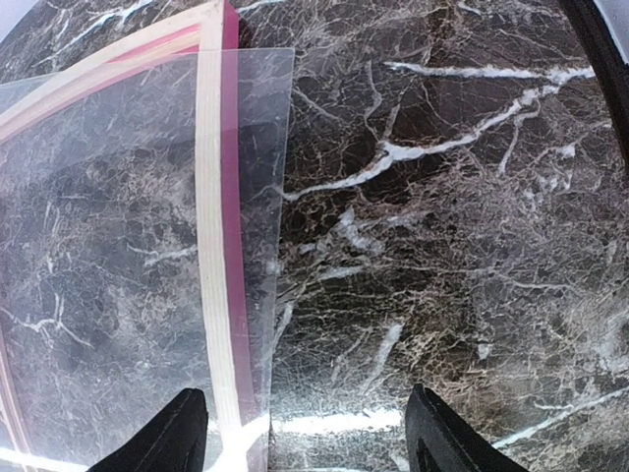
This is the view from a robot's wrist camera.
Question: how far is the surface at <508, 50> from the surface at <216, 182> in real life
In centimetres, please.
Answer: Roughly 16.2 centimetres.

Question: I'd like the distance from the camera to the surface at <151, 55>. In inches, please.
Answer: Roughly 7.1 inches.

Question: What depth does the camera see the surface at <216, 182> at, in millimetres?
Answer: Roughly 154 millimetres.

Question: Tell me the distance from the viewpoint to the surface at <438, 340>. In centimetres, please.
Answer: Roughly 14.5 centimetres.

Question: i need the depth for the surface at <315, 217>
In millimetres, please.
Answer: Roughly 160 millimetres.

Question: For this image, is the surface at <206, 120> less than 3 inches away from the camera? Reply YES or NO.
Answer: NO.

